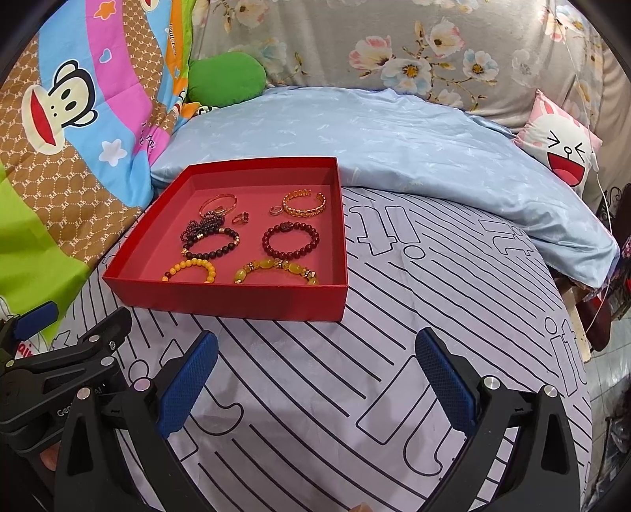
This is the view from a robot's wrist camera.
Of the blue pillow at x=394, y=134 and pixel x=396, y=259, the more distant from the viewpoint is the blue pillow at x=394, y=134.
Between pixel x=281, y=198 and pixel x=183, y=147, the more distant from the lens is pixel x=183, y=147.
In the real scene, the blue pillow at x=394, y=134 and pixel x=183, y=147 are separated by 463 millimetres, point to point.
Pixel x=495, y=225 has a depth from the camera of 313 millimetres.
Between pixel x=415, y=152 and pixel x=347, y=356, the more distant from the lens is pixel x=415, y=152.
